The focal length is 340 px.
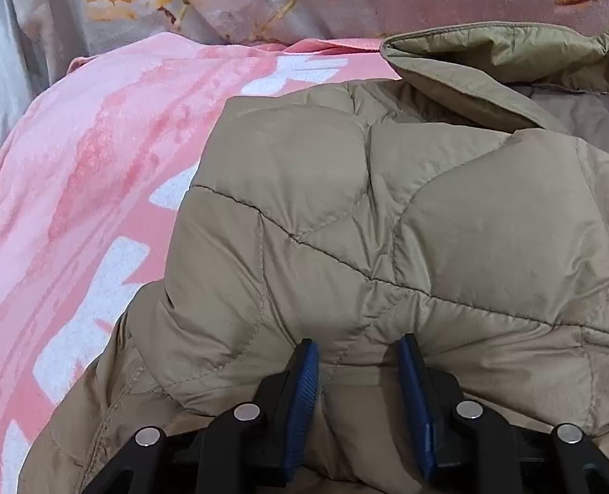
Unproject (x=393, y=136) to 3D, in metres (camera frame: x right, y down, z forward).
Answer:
(0.041, -0.053, 0.149)

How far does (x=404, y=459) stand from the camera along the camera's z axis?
77 mm

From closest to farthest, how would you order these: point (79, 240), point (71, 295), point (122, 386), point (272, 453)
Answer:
1. point (272, 453)
2. point (122, 386)
3. point (71, 295)
4. point (79, 240)

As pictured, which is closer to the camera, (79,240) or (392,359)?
(392,359)

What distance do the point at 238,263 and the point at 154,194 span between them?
0.154 meters

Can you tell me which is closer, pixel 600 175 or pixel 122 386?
pixel 600 175

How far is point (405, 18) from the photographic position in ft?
0.993

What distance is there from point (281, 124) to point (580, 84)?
0.715 feet

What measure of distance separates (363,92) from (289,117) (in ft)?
0.247

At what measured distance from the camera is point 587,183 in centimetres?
8.9

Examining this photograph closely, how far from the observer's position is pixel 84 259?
216 mm

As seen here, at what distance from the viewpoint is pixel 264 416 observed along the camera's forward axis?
73 mm

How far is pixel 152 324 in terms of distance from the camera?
0.401 ft

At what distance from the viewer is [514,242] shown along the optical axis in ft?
0.306

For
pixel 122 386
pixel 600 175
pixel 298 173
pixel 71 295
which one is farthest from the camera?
pixel 71 295

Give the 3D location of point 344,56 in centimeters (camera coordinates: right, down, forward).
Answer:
(3.8, -21.4, 33.3)

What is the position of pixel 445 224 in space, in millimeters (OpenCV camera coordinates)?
(50, -8, 112)

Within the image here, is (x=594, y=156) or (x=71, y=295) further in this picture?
(x=71, y=295)

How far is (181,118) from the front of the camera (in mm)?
289

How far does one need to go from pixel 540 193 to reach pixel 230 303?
0.382ft

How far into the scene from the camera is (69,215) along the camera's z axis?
0.851 ft

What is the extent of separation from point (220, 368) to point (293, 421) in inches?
1.79
